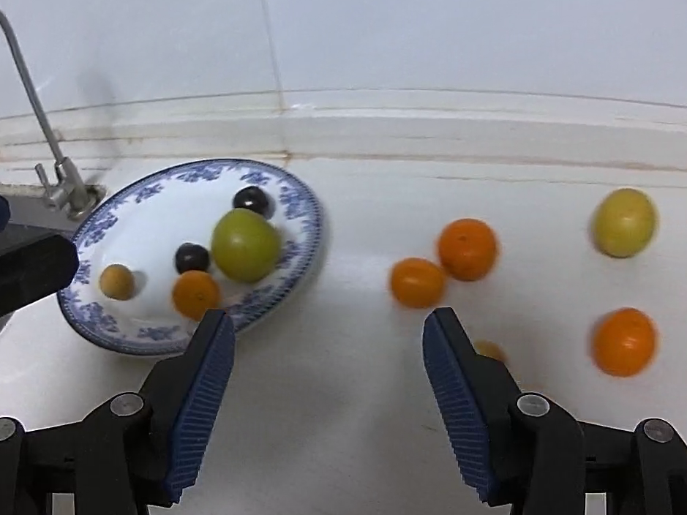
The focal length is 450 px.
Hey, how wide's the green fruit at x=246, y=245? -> 4.8 cm, roughly.
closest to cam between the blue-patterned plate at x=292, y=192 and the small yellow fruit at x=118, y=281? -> Closer: the small yellow fruit
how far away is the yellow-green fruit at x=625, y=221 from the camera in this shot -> That's 26.0 cm.
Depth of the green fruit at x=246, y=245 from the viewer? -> 28.4 cm.
